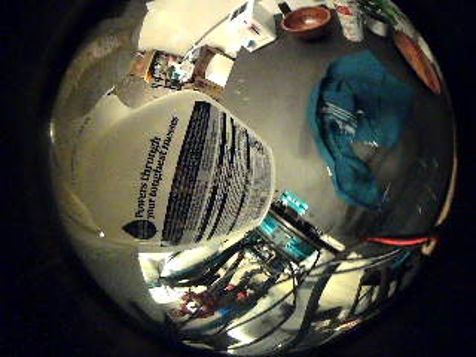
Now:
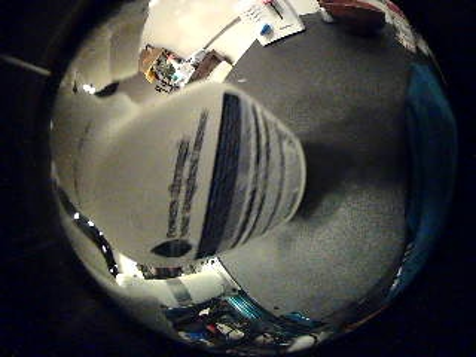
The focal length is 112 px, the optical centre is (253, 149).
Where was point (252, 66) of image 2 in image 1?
[246, 69]
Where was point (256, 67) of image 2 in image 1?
[249, 71]
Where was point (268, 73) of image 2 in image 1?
[257, 77]
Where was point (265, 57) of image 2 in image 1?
[253, 63]
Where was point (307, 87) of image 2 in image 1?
[275, 87]
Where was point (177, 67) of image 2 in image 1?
[179, 67]
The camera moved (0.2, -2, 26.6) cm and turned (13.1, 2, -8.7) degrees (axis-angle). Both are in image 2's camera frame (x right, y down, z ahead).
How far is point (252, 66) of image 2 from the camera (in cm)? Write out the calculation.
In image 1: (246, 69)
Lens distortion: too large to triangulate
Estimated depth ≈ 30.7 cm
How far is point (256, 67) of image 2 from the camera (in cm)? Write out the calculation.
In image 1: (249, 71)
Lens distortion: too large to triangulate
Estimated depth ≈ 28.6 cm
